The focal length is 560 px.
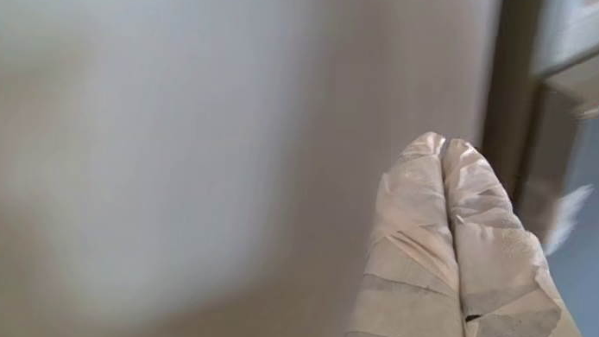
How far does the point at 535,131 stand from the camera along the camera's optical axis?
19.24 inches

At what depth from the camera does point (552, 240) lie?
53.2cm

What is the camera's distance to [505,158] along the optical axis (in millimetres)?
526

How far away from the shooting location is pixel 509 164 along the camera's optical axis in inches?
20.72

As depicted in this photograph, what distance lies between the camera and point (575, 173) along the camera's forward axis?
469 millimetres

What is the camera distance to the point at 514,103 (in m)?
0.49

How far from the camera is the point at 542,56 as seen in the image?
46.2cm

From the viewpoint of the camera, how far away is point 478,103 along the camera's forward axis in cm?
48.1

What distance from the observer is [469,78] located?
45.3cm

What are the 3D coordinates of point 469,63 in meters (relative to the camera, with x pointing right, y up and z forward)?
(0.137, 0.085, 0.443)
